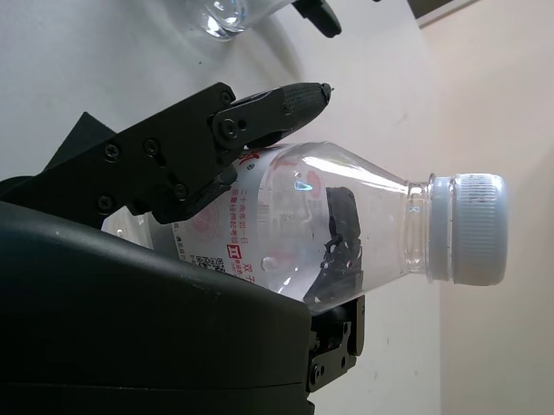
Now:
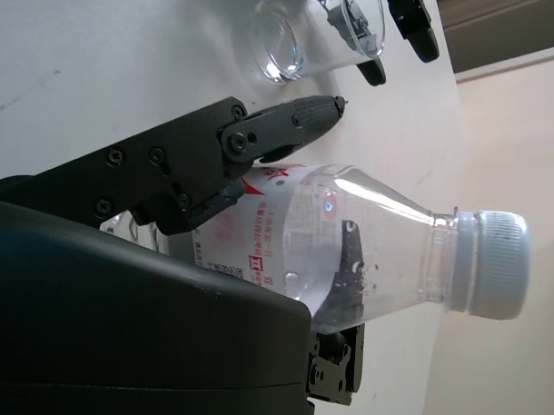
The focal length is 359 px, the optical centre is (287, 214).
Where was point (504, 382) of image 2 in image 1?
[506, 311]
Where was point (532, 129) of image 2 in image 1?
[500, 60]
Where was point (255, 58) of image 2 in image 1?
[193, 15]
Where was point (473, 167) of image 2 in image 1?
[448, 108]
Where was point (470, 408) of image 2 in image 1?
[477, 341]
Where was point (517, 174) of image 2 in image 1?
[491, 108]
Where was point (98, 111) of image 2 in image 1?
[29, 85]
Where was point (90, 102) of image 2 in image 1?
[18, 76]
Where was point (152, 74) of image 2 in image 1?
[81, 41]
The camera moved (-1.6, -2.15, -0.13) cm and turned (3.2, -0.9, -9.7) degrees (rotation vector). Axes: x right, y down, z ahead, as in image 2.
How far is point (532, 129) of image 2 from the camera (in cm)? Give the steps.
Match in image 1: (500, 60)
Lens distortion: small
Without the rotation = (500, 60) rotated by (-3.2, 0.9, 9.7) degrees = (525, 120)
Disparity in y = 120 − 129 = -9 px, too small to triangulate
Depth by eye ≈ 78.4 cm
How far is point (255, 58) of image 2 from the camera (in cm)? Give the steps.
Match in image 1: (193, 15)
Lens distortion: small
Without the rotation = (193, 15) rotated by (-3.2, 0.9, 9.7) degrees = (234, 29)
Disparity in y = 29 − 58 = -29 px
Pixels from centre = 29 − 214 = -185 px
Depth = (focal length × move down − pixels from centre × move ahead) ÷ disparity = (359 × (-2.15) − (-185) × (-0.13)) ÷ (-29) = (-771.85 − 24.05) ÷ (-29) = -795.9 ÷ (-29) = 27.4 cm
